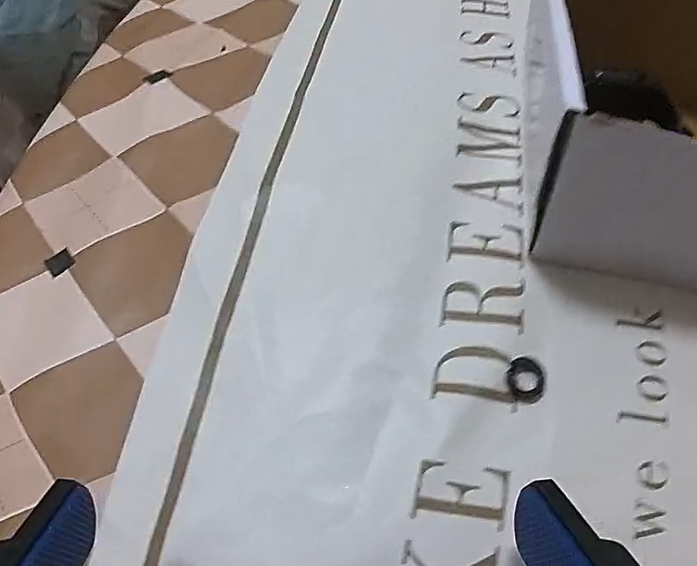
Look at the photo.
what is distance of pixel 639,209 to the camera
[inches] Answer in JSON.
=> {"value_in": 5.9}
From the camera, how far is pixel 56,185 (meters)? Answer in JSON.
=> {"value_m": 0.228}
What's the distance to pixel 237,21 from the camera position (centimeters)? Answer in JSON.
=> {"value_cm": 29.0}
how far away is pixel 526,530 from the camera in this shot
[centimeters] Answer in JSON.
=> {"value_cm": 10.9}
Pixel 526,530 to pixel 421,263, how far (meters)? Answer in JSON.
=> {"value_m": 0.103}
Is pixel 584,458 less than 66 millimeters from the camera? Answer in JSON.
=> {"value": false}
